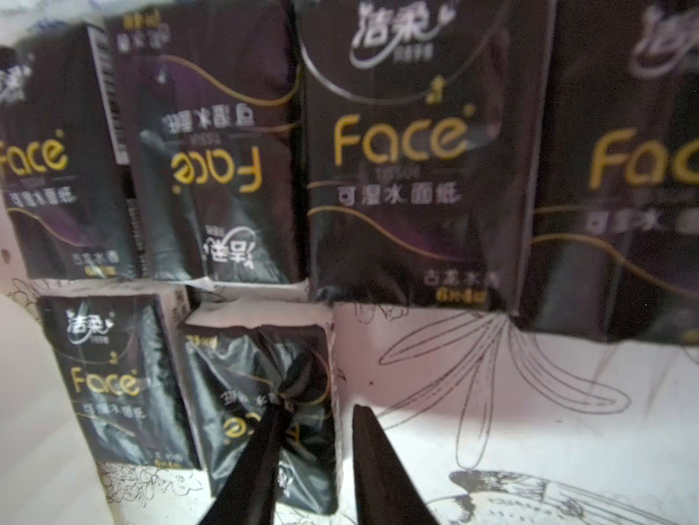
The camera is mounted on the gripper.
From where the picture was taken, the spot at (36,268) is about eighty-four millimetres away.
The distance separating the spot at (275,242) and the spot at (64,371) is roughly ninety millimetres.
The camera's distance to the spot at (559,478) comes out to one hundred four millimetres.
Taking depth into account, the spot at (559,478) and the spot at (582,369) are thirty-eight millimetres apart.
The estimated depth of the spot at (64,371) from the camera is ninety millimetres.
Along the depth axis, the spot at (582,369) lies beyond the spot at (275,242) by twenty-two millimetres.
